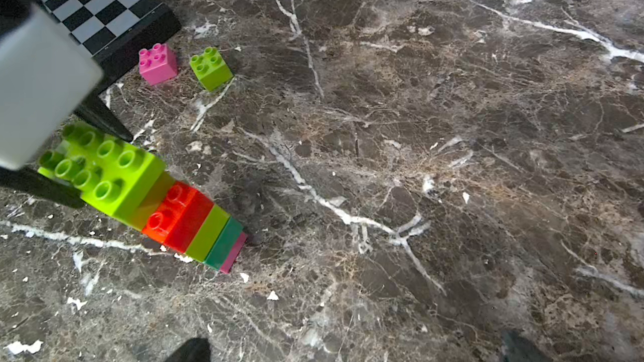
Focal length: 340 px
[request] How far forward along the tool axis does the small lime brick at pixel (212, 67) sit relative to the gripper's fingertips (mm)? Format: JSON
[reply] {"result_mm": 288}
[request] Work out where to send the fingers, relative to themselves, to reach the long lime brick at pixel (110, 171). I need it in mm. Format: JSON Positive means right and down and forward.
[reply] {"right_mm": -119, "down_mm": -10, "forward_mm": 80}
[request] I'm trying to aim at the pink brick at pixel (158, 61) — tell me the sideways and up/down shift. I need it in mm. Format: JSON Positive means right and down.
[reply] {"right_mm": -214, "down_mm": -12}
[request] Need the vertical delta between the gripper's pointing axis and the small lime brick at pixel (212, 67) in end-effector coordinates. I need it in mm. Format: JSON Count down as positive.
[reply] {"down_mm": -10}
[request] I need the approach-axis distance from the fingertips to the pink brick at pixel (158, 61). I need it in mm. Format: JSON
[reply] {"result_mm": 306}
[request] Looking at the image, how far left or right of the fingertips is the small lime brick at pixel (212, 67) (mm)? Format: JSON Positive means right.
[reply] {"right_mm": -149}
